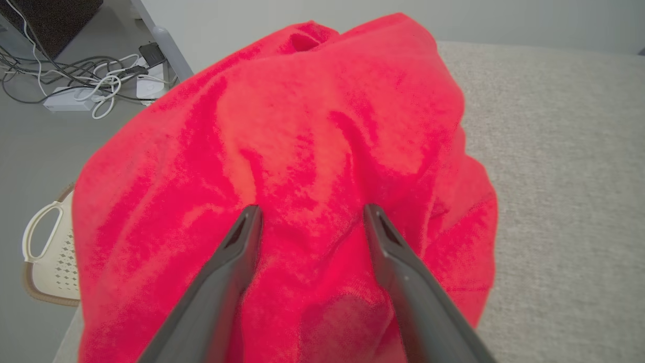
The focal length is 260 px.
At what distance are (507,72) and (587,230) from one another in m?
0.149

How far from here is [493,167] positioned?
16.5 centimetres

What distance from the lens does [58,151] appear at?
766mm

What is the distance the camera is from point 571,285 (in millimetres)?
123

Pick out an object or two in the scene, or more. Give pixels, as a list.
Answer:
- red garment (298, 150)

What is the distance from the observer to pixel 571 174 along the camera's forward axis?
0.157m

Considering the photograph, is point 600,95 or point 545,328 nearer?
point 545,328

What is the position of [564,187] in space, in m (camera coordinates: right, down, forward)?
(0.148, 0.004, 0.153)

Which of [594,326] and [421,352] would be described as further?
[594,326]

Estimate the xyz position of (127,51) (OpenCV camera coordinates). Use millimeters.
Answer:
(-798, -536, 1030)

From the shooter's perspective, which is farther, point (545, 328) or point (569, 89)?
point (569, 89)

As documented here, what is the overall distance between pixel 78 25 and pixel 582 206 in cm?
179.0

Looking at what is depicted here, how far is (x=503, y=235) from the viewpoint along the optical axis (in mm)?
140

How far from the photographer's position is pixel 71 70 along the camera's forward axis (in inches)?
38.56

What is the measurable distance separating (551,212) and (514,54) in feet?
0.560

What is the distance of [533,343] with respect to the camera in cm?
11.1

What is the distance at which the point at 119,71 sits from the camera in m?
0.934

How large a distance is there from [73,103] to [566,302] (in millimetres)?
1266
